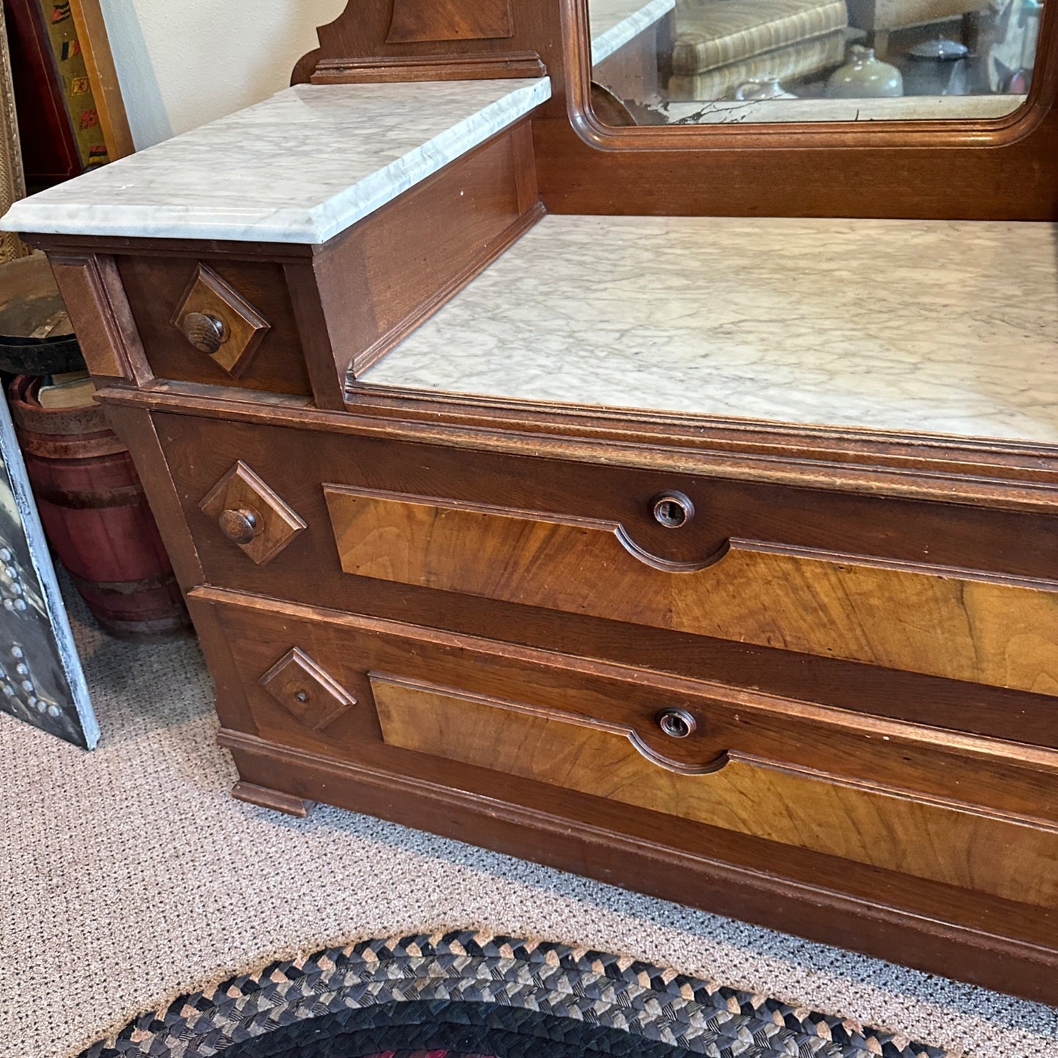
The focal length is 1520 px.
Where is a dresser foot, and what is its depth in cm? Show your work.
Location: (271, 799)
Endpoints: (232, 787), (308, 810)
Span in the image = √((308 − 232)² + (810 − 787)²) = 79 px
Physical span ≈ 9.6 cm
Depth = focal length × physical span ÷ span in the image = 1520 × 9.6 ÷ 79 = 184.7 cm
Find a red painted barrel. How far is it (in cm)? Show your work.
Location: (99, 516)
Endpoints: (24, 375), (159, 637)
Span in the image = √((159 − 24)² + (637 − 375)²) = 295 px
Physical span ≈ 39.3 cm
Depth = focal length × physical span ÷ span in the image = 1520 × 39.3 ÷ 295 = 202.5 cm
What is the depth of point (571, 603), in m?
1.477
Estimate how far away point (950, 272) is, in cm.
150.9
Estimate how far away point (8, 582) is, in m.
1.870
